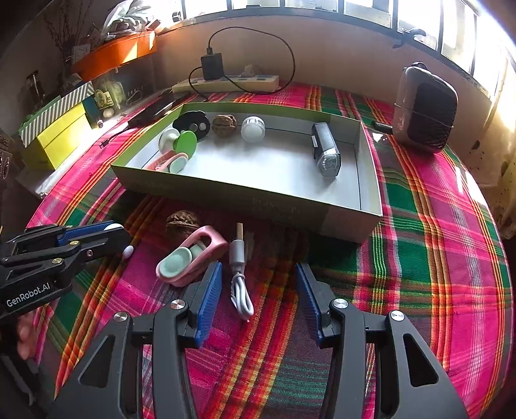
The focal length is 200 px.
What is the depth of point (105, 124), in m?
0.347
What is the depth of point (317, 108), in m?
0.305
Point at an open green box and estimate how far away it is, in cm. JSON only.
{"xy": [225, 190], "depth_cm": 13.4}
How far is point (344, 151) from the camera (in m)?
0.208
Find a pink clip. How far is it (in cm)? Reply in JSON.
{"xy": [190, 258], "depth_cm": 11.2}
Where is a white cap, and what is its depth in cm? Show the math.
Pixel: (253, 129)
Endpoints: (240, 129), (265, 129)
Apparent span = 265 - 240 = 25 px
True span ≈ 2.7 cm
Distance = focal length * true span / apparent span = 200 * 2.7 / 25 = 21.6 cm
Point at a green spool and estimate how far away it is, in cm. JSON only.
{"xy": [181, 143], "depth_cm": 18.7}
